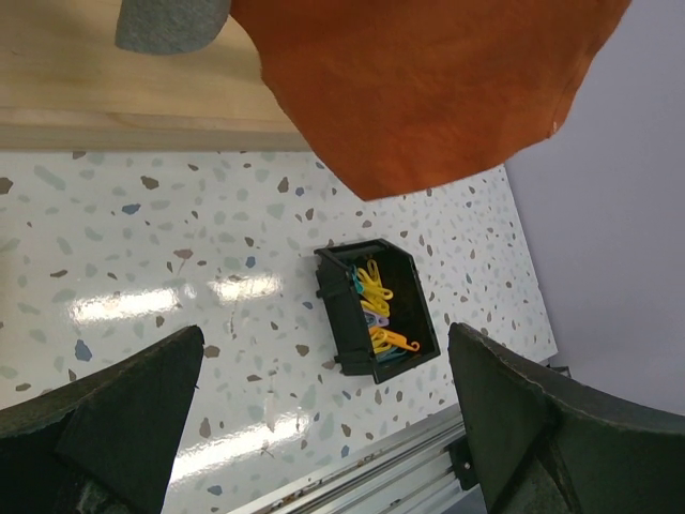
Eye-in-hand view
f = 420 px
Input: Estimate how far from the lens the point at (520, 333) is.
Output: 816 millimeters.
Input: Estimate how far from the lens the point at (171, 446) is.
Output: 120 millimeters.
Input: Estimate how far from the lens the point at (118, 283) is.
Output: 426 millimeters.
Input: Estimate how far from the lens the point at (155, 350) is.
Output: 116 millimeters.
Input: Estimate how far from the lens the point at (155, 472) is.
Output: 109 millimeters.
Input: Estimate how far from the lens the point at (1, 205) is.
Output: 386 millimeters.
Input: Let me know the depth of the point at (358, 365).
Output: 522 millimeters.
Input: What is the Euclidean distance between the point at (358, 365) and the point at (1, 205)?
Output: 406 millimeters.
